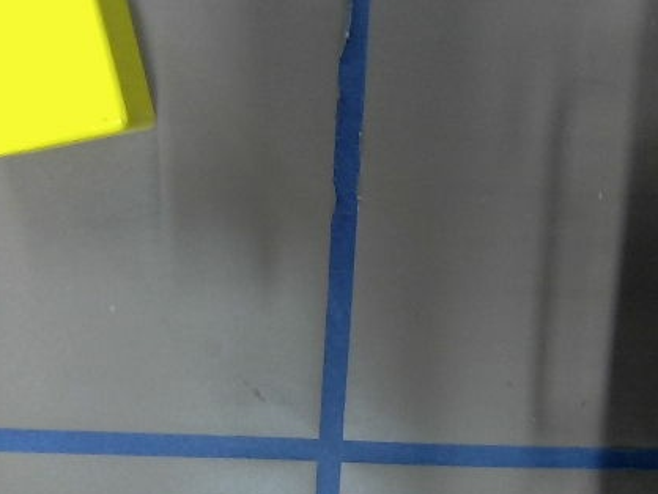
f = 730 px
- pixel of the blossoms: No blossoms visible
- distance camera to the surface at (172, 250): 28.3 cm
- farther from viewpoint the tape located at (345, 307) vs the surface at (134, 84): The tape located at (345, 307)
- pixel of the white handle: White handle not visible
